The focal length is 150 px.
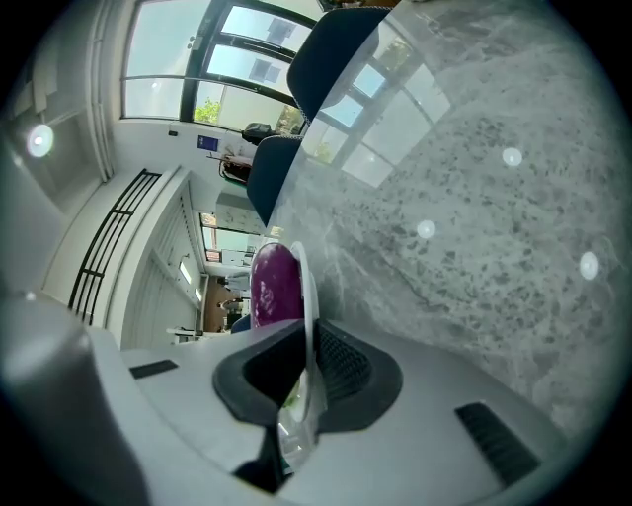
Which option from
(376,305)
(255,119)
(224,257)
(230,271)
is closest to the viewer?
(376,305)

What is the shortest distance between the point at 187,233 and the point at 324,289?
5523 millimetres

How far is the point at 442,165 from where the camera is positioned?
2.40 inches

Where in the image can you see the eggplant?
[275,281]

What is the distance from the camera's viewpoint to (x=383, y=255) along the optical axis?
0.305 feet

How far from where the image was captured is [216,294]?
5.256 meters

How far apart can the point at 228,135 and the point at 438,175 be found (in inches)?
134.47

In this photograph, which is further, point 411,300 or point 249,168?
point 249,168

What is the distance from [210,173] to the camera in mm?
2808

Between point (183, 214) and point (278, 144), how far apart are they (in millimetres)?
4693

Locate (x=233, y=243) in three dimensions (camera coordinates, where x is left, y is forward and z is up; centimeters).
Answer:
(292.6, 493.9, 21.4)

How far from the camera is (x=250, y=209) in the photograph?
3483 millimetres

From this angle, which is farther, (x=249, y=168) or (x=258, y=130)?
(x=249, y=168)

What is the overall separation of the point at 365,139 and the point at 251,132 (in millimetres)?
2867

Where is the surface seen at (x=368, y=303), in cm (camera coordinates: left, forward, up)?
(-3.7, 9.7, -3.8)

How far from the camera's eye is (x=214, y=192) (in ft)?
10.649

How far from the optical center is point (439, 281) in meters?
0.060

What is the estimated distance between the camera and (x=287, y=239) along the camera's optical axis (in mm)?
274
